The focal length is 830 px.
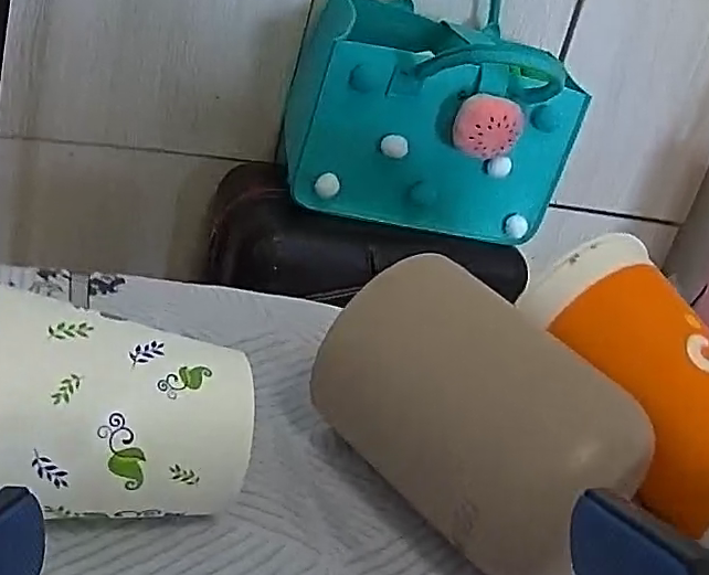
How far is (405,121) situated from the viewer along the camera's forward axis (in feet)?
2.632

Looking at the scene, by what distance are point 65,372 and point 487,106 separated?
0.649 metres

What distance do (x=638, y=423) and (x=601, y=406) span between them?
15 millimetres

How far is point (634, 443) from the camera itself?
0.786 ft

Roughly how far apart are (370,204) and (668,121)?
56.3 cm

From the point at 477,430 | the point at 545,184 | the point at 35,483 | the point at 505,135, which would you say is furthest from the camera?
the point at 545,184

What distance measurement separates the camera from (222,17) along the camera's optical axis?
881mm

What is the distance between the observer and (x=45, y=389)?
0.651ft

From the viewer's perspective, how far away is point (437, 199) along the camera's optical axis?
0.866 m

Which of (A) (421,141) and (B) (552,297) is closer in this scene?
(B) (552,297)

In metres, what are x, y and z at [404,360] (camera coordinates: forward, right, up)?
(0.260, 0.016, -0.023)

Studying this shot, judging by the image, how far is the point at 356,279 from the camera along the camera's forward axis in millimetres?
846

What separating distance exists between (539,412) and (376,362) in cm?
5.6

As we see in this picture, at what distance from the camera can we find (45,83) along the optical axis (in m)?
0.858

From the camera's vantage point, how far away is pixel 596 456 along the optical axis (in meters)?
0.232

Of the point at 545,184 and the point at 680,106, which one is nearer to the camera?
the point at 545,184

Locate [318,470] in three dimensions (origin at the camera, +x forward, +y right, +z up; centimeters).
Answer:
(28.5, -1.2, -6.4)

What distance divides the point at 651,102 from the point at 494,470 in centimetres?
102.0

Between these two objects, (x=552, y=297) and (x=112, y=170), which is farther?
(x=112, y=170)

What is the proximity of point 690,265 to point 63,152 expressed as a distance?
3.137 feet

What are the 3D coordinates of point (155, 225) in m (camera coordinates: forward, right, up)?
(0.991, -0.244, 0.077)

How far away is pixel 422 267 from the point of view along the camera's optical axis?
282mm

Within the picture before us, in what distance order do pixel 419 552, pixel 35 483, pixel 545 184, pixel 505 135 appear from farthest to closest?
pixel 545 184
pixel 505 135
pixel 419 552
pixel 35 483
